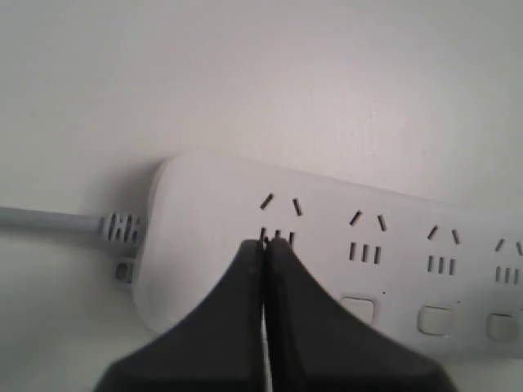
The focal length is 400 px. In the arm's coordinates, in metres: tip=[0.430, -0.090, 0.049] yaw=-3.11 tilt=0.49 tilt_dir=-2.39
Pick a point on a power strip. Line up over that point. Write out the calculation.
Power strip: pixel (426, 269)
Going straight down, the gripper lands at: (228, 256)
Error right in the picture ≈ 0.091 m
Error up in the picture ≈ -0.012 m
Picture right, in the arm's axes = (cos(yaw), sin(yaw)) = (cos(-3.11), sin(-3.11)) = (-1.000, -0.032)
Picture up, in the arm's axes = (-sin(yaw), cos(yaw)) = (0.032, -1.000)
Move = error right × picture right + error up × picture up = 0.091 × (-1.000, -0.032) + (-0.012) × (0.032, -1.000) = (-0.091, 0.009) m
Goal = tip + move = (0.430, -0.090) + (-0.091, 0.009) = (0.339, -0.081) m
Distance to move = √((-0.091)² + 0.009²) = 0.091 m
Lined up already (within 0.02 m)? 0.091 ≥ 0.02, so no
